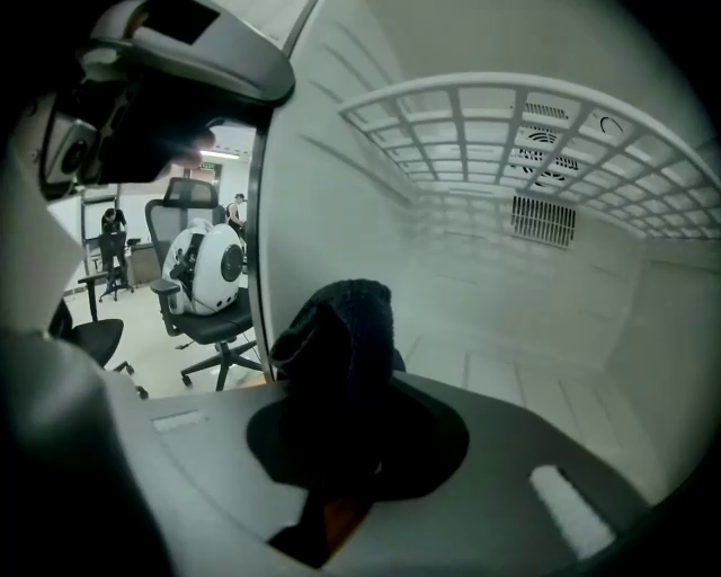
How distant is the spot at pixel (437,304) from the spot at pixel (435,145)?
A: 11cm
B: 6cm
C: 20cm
C: 20cm
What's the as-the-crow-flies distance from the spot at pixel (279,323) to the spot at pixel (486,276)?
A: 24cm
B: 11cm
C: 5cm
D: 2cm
A: 24cm
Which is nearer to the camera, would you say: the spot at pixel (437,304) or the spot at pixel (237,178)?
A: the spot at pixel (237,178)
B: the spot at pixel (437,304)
B: the spot at pixel (437,304)
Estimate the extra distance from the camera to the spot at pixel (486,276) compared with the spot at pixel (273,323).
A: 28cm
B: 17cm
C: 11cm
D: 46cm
C: 11cm
